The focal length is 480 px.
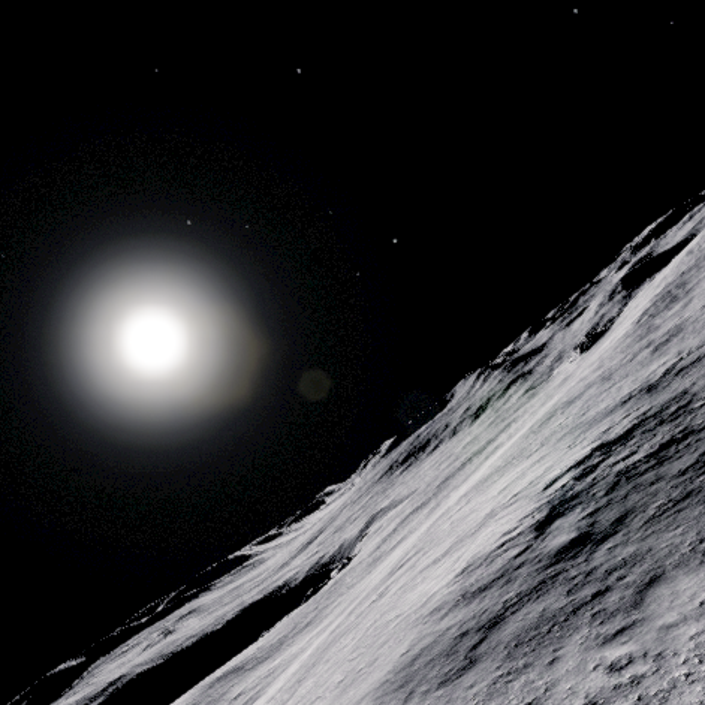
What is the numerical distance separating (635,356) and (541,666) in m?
41.8

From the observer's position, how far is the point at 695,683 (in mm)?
6278

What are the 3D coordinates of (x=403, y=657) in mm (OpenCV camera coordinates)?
(1526, 9125, 13357)

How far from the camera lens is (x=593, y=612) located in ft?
31.8

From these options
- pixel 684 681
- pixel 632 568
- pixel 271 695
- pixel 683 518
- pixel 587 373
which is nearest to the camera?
pixel 684 681

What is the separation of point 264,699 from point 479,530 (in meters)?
22.4

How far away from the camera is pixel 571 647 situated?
8.94 meters

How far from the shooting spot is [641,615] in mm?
8603

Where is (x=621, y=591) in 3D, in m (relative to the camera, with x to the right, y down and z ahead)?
(5.86, 5.25, 9.84)

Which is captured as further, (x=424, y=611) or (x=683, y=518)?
(x=424, y=611)

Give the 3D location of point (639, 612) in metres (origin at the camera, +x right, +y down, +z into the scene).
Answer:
(5.57, 5.08, 8.73)

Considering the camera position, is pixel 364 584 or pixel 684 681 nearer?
pixel 684 681

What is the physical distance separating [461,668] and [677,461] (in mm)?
10116

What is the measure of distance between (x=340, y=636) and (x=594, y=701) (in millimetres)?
20858

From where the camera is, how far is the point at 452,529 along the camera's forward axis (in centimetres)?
2732

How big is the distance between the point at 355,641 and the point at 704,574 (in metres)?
16.4

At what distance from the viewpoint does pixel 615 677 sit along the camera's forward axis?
734cm

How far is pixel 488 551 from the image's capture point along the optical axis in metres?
17.8

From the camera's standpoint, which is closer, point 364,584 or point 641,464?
point 641,464

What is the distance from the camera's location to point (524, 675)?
8917 millimetres

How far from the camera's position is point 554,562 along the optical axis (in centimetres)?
1329

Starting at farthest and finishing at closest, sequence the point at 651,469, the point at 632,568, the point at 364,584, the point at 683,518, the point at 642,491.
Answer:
the point at 364,584, the point at 651,469, the point at 642,491, the point at 683,518, the point at 632,568

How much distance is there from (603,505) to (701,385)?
11143 millimetres
